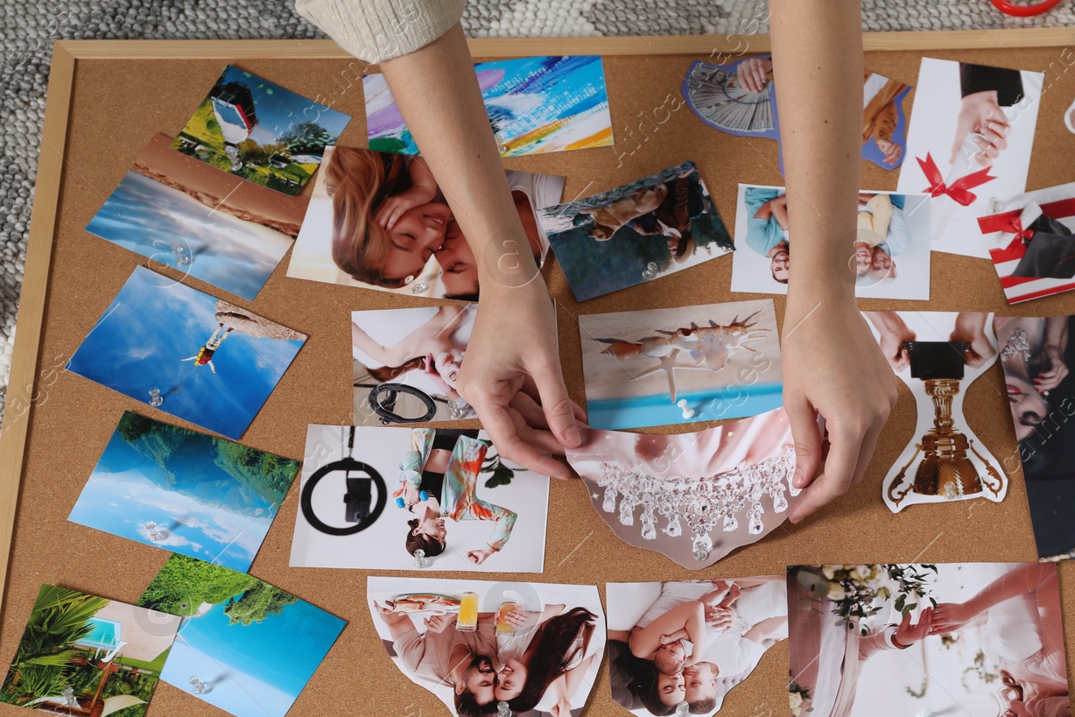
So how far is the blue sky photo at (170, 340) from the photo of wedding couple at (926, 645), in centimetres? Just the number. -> 46.4
